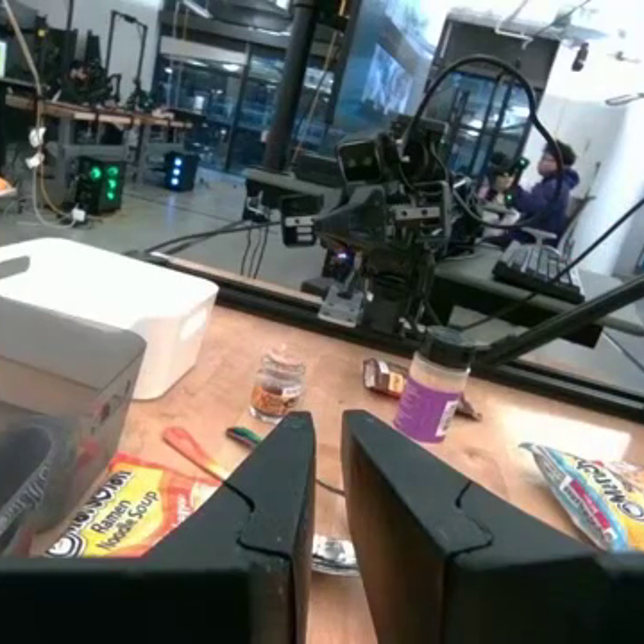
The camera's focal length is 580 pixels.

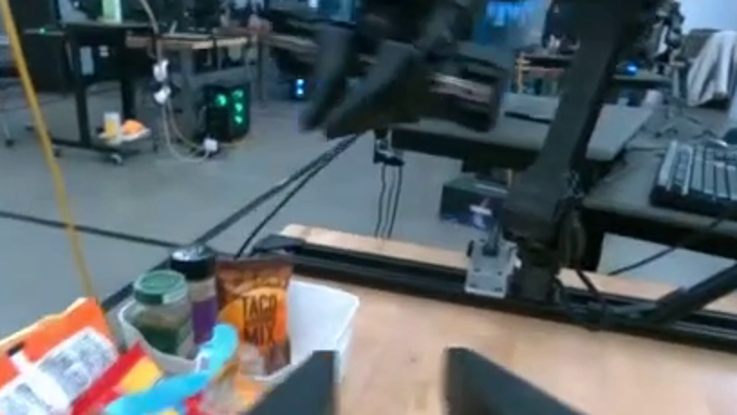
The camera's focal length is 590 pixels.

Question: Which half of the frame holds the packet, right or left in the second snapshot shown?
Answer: left

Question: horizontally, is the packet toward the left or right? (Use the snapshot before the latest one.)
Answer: right

